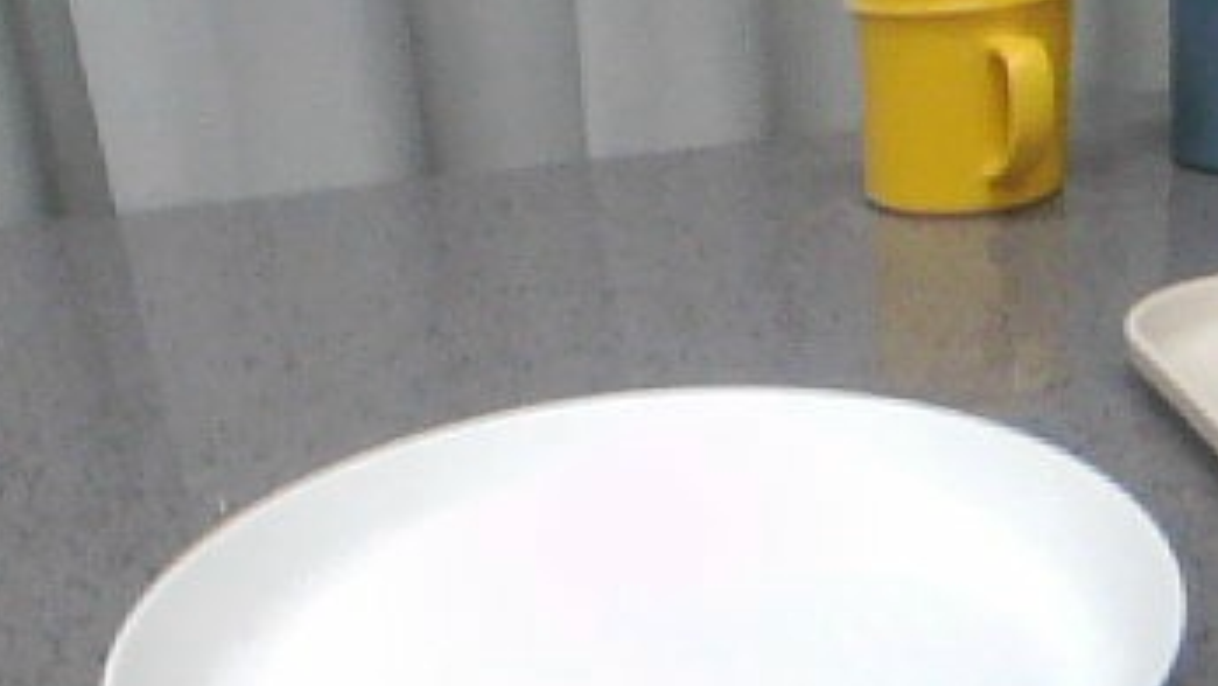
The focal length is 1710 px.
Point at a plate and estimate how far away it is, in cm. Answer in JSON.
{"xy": [876, 617], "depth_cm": 32.0}
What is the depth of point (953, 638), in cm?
30.9
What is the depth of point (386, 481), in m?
0.379
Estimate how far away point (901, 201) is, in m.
0.584
